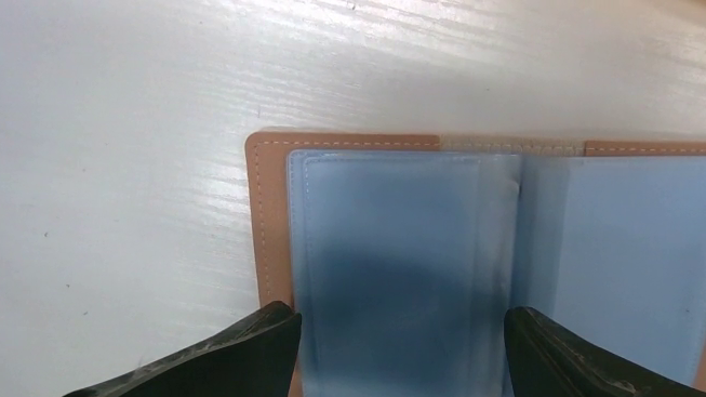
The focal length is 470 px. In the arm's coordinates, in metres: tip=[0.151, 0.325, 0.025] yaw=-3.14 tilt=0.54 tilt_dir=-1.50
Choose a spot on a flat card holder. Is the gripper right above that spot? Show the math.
Flat card holder: at (624, 249)
Where the gripper would land: (401, 306)
Offset right in the picture ≈ 0.072 m
Offset up in the picture ≈ 0.021 m
Picture right, in the arm's axes = (cos(yaw), sin(yaw)) = (cos(-3.14), sin(-3.14)) = (-1.000, -0.002)
Picture up, in the arm's axes = (-sin(yaw), cos(yaw)) = (0.002, -1.000)
Move = offset right × picture right + offset up × picture up = 0.072 × (-1.000, -0.002) + 0.021 × (0.002, -1.000) = (-0.072, -0.021) m
Target = tip + move = (0.151, 0.325) + (-0.072, -0.021) = (0.079, 0.304) m
Length of the move = √((-0.072)² + (-0.021)²) = 0.075 m
Lined up (within 0.02 m)? 0.075 ≥ 0.02, so no
